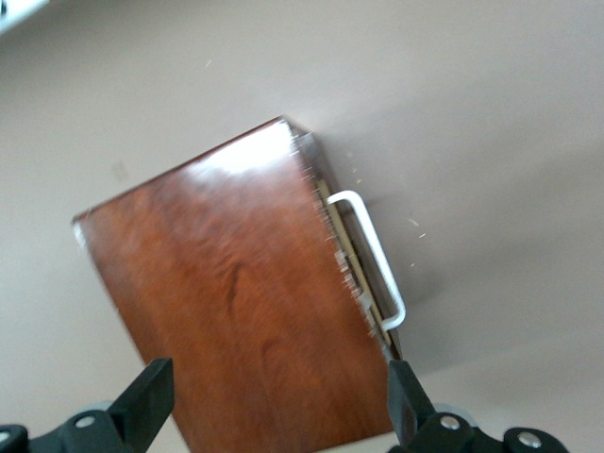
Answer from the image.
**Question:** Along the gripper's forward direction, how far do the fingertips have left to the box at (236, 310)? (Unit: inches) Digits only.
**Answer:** 8.4

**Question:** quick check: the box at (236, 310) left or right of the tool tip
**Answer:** left

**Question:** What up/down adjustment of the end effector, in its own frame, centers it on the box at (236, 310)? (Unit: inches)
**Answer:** down by 1.6

